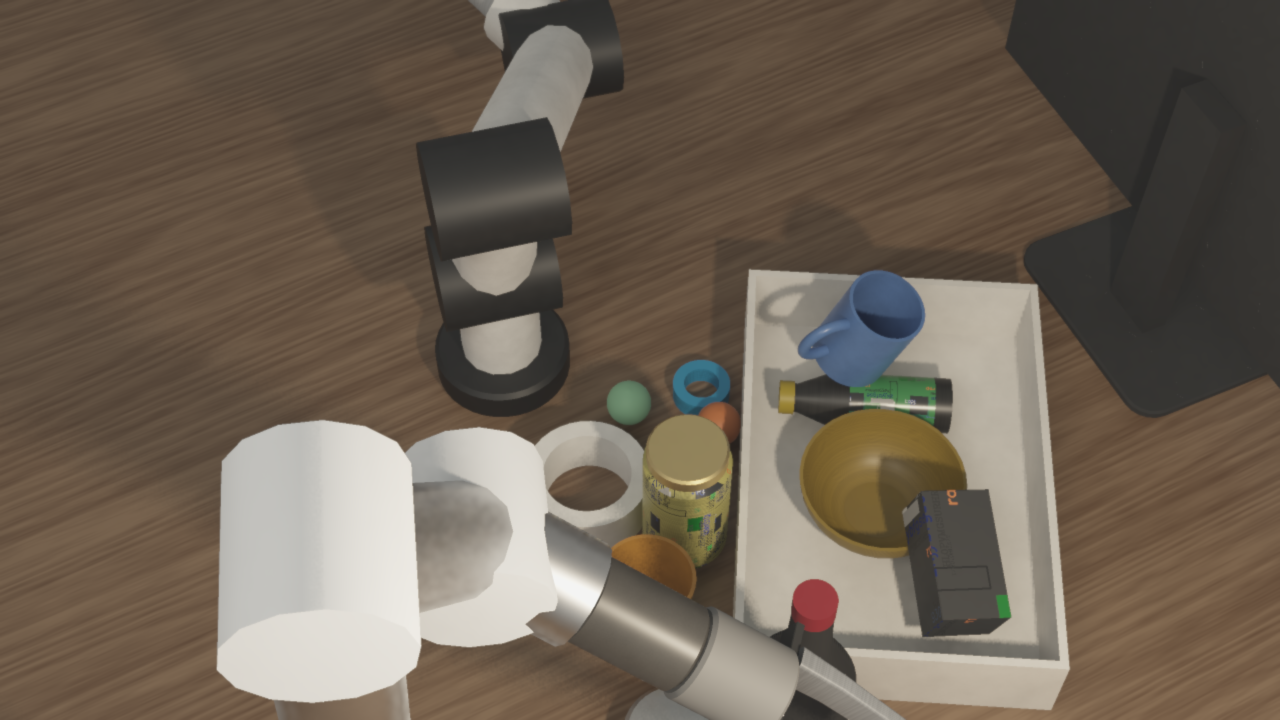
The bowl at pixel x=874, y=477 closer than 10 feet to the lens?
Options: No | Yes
Yes
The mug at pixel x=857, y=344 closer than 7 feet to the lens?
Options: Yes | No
Yes
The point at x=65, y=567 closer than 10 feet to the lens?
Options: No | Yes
Yes
